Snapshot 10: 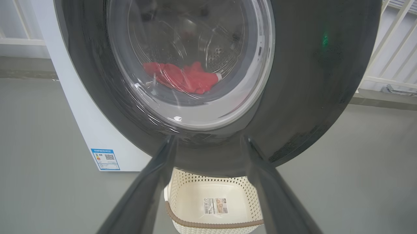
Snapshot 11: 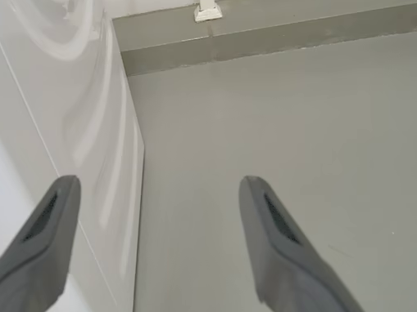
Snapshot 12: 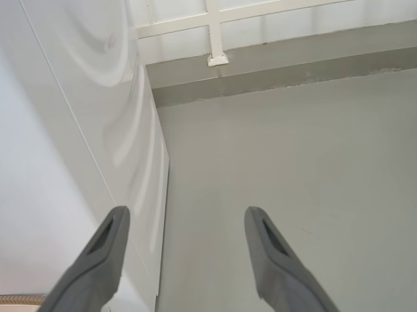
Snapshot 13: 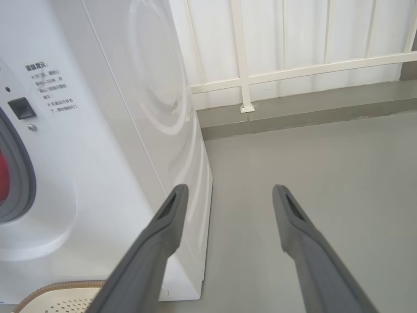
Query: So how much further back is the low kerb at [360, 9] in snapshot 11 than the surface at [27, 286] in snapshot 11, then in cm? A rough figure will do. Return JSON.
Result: {"estimate_cm": 90}
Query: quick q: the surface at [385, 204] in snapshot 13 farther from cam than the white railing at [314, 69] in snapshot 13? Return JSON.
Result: {"estimate": false}
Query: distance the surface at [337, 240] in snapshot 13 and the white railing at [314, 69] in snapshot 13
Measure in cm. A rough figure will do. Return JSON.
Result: {"estimate_cm": 74}
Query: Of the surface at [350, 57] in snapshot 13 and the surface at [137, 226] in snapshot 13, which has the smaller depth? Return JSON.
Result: {"estimate": "surface at [137, 226] in snapshot 13"}
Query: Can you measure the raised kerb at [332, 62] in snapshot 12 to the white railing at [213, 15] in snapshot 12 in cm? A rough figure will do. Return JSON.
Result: {"estimate_cm": 39}
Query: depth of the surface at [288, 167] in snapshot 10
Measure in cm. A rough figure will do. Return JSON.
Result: {"estimate_cm": 68}
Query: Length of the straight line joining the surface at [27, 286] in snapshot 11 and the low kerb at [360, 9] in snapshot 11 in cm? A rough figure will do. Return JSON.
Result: {"estimate_cm": 104}
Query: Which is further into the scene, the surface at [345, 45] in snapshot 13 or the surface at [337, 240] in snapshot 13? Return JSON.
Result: {"estimate": "surface at [345, 45] in snapshot 13"}
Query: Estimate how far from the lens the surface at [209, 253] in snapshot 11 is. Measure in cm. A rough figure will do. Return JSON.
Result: {"estimate_cm": 58}
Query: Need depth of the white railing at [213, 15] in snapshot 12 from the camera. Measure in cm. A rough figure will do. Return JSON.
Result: {"estimate_cm": 91}
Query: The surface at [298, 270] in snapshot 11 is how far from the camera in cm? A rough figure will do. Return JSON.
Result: {"estimate_cm": 8}
